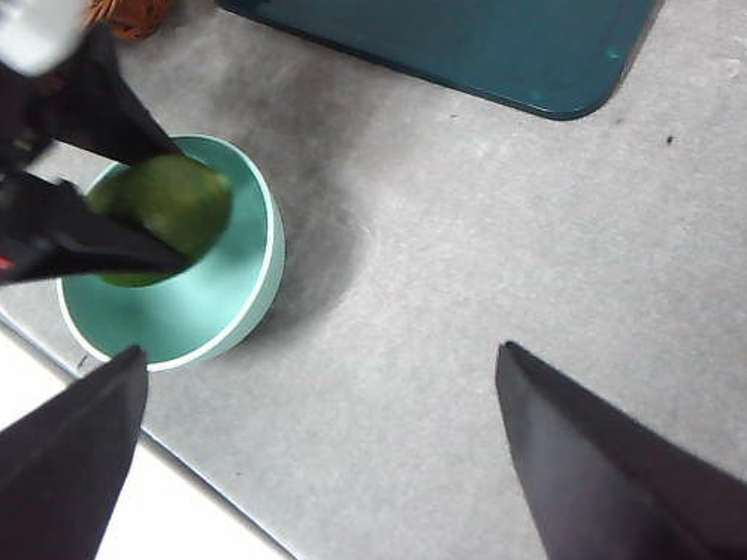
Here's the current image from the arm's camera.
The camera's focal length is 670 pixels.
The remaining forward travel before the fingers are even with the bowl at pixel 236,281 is 8 inches.
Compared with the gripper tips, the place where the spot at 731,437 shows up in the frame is lower.
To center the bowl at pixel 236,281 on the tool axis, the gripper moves 2 inches left and 4 inches down.
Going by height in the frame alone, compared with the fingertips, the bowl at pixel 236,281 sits higher.
